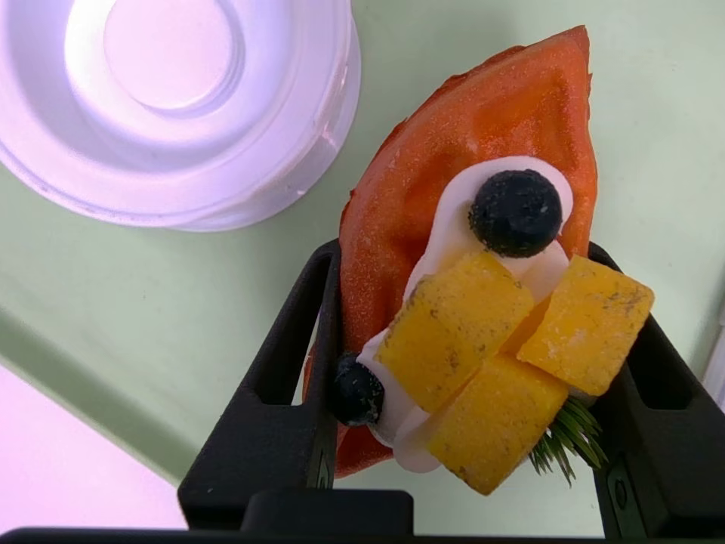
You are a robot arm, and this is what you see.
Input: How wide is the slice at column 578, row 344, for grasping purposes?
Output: 15 mm.
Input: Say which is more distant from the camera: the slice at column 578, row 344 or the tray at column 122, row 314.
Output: The tray.
